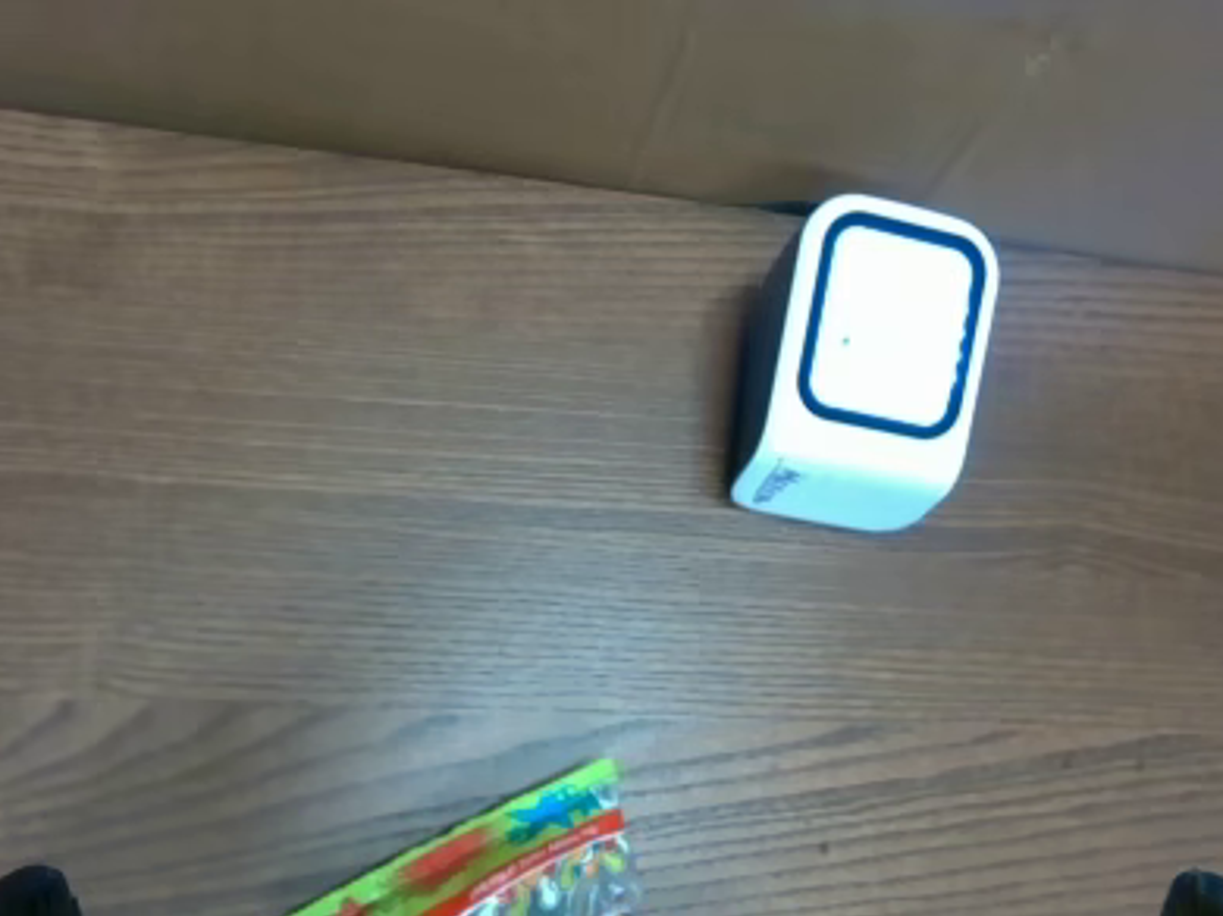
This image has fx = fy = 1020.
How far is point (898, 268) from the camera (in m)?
0.41
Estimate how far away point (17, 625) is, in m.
0.39
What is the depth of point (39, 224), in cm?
43.0
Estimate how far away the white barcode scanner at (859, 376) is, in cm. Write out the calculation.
Physical size ≈ 13.6 cm
Edge pixels: (830, 522), (894, 202)
Apparent size = √((894 − 830)² + (522 − 202)²) = 326 px
Distance = focal length × physical size / apparent size = 1020 × 13.6 / 326 = 42.6 cm
